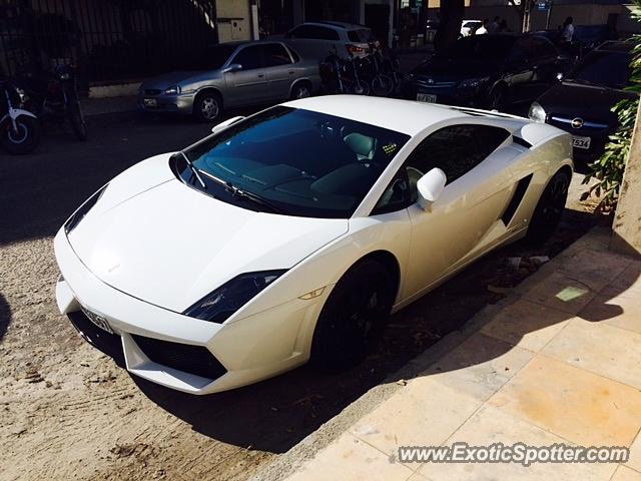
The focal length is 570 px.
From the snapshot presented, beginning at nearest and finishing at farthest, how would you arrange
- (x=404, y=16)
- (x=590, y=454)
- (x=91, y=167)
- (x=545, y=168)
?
(x=590, y=454) < (x=545, y=168) < (x=91, y=167) < (x=404, y=16)

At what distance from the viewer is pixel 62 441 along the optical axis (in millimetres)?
2943

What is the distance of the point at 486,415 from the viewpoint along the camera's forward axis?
2.96 meters

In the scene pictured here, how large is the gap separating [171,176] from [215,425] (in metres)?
1.73

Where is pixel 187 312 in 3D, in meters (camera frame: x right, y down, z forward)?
(-0.65, 0.35, 2.78)

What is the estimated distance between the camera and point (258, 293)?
9.29ft

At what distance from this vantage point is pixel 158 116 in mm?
11703

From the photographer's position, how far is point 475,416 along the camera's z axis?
295 cm

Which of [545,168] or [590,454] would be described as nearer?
[590,454]

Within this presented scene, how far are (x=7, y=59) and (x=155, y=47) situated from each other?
153 inches

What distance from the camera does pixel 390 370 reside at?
3639mm

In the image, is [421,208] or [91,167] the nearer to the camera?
[421,208]

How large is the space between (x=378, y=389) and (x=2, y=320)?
2707 mm

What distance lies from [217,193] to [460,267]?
193cm

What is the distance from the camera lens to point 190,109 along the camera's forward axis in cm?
1065

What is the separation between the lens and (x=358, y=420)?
2906 mm

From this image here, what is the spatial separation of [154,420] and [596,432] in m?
2.32

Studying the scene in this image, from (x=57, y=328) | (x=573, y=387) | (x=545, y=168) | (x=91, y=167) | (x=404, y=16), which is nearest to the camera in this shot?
(x=573, y=387)

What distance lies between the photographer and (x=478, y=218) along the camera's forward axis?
425 cm

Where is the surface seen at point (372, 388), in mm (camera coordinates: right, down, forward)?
(301, 863, 3307)

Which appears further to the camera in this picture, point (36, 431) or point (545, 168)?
point (545, 168)

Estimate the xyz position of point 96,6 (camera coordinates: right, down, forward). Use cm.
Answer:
(-554, -579, 1401)

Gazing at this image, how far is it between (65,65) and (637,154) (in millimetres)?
8637
